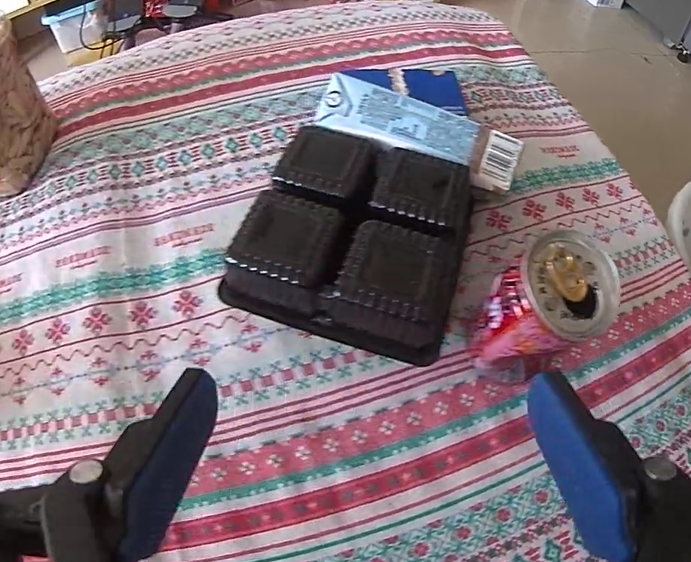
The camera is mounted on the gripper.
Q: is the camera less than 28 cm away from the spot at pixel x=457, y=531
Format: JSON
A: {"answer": true}
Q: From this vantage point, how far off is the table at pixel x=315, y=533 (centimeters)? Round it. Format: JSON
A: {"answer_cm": 19}
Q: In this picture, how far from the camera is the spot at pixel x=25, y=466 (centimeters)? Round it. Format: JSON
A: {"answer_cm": 19}
